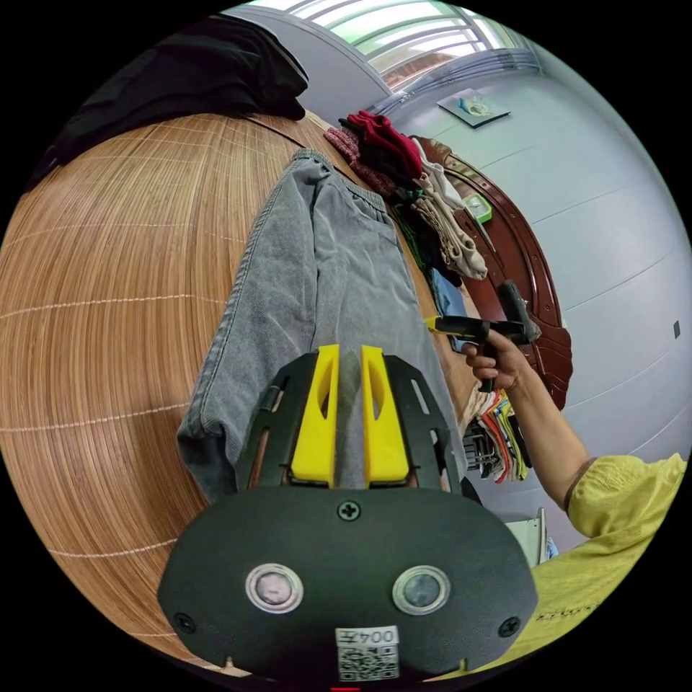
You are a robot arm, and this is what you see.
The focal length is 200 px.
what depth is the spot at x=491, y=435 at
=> About 71.9 cm from the camera.
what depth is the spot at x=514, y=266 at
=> About 87.8 cm from the camera.
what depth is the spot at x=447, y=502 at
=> About 4.6 cm from the camera.
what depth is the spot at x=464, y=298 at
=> About 85.8 cm from the camera.
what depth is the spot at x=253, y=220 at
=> About 17.2 cm from the camera.
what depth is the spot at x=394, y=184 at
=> About 66.2 cm from the camera.
